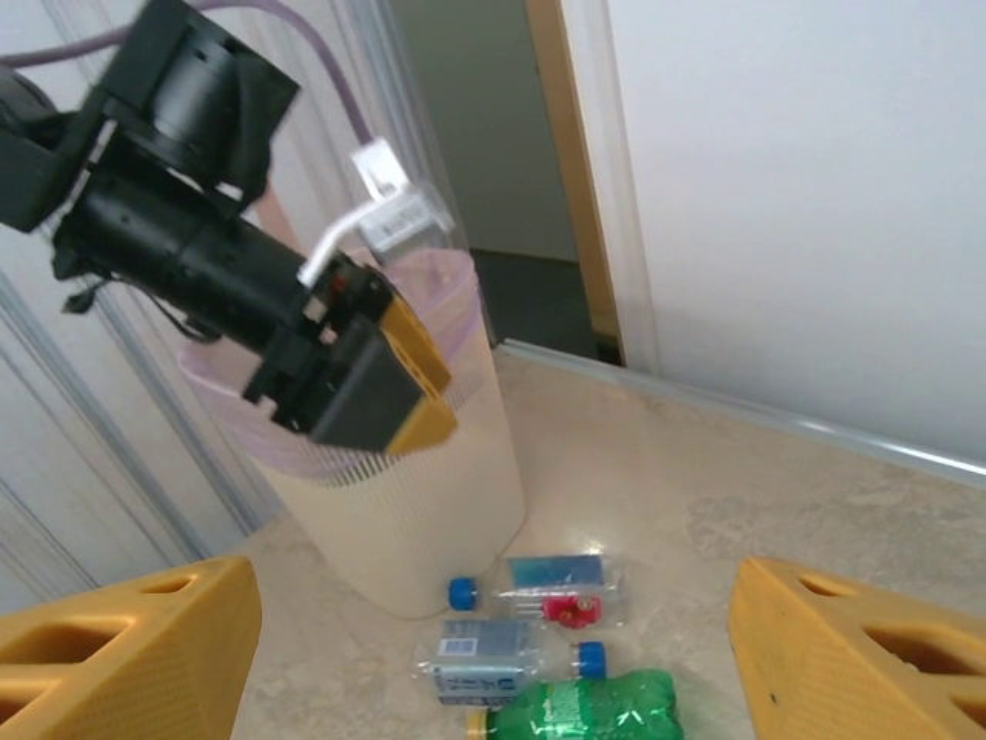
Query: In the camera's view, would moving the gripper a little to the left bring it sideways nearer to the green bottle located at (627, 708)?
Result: no
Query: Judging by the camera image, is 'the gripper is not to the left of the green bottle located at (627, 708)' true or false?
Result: false
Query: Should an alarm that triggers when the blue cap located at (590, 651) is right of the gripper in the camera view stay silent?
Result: no
